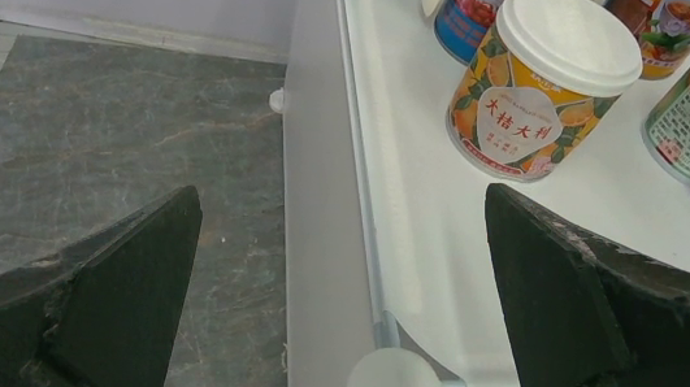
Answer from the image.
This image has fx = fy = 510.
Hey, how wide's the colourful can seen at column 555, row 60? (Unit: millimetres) 63
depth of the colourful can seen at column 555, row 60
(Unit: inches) 8.1
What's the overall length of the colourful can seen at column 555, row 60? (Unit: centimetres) 9.3
